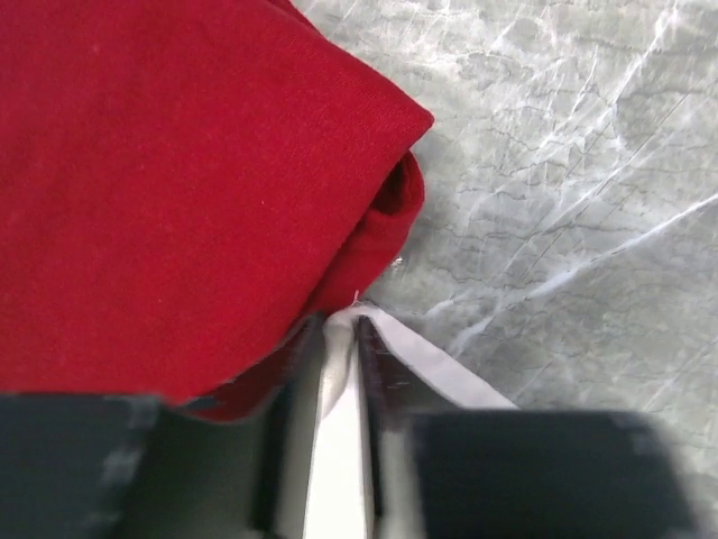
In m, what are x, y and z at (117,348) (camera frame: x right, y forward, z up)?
(-0.082, 0.148, -0.026)

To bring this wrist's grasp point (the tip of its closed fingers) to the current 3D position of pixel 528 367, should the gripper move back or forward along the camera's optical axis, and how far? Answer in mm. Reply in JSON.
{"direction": "forward", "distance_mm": 23}

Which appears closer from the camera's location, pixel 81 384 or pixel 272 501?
pixel 272 501

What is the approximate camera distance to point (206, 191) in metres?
0.14

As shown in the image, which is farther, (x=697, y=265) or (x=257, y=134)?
(x=697, y=265)

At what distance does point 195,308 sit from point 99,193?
5.1cm

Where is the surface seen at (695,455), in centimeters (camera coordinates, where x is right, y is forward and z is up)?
(12.9, 16.6, -7.0)

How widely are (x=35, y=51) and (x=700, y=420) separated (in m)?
0.27

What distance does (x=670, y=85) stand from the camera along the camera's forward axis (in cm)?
16.0

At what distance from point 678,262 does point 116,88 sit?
209 millimetres

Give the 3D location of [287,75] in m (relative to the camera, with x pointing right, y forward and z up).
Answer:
(-0.021, 0.134, 0.060)

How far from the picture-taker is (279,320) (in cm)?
14.0

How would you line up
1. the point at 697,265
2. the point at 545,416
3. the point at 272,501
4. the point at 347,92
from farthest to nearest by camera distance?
1. the point at 697,265
2. the point at 347,92
3. the point at 272,501
4. the point at 545,416

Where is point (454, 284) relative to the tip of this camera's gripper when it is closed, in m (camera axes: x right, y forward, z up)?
(0.045, 0.025, 0.013)

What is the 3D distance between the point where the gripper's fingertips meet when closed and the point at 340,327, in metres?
0.005

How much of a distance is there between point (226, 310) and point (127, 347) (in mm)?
38

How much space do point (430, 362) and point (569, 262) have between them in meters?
0.07

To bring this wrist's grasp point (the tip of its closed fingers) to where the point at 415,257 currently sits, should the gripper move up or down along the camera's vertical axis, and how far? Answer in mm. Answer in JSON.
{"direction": "up", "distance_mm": 24}

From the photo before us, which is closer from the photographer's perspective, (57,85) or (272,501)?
(272,501)

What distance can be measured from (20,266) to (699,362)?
0.25 m

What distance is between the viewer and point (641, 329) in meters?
0.17

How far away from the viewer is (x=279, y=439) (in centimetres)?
7.0

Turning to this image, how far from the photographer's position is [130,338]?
0.483 ft

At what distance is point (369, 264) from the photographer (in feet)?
0.49

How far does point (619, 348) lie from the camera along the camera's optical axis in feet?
0.55

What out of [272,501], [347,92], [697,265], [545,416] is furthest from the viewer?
[697,265]

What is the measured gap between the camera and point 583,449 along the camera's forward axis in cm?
3.2
